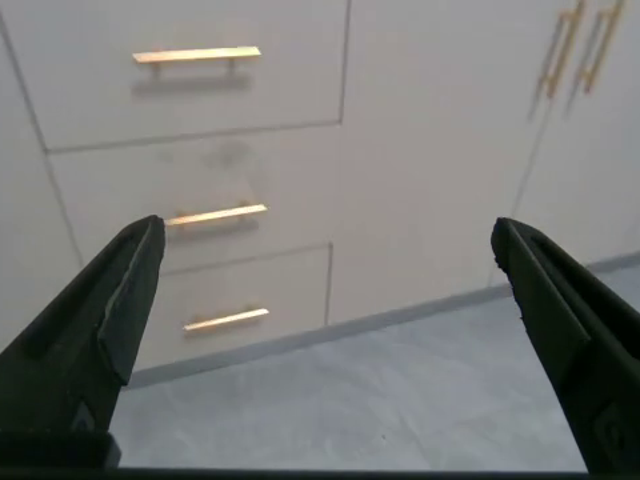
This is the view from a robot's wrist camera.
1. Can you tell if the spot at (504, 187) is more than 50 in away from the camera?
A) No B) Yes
A
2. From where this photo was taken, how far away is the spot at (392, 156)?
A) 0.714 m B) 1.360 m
A
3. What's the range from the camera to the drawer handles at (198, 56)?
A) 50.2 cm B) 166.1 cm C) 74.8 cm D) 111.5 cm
A
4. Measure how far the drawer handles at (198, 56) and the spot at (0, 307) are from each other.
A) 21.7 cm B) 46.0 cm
B
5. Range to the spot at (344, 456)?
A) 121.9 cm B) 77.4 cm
B
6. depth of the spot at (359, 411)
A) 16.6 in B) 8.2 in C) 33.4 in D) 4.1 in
C
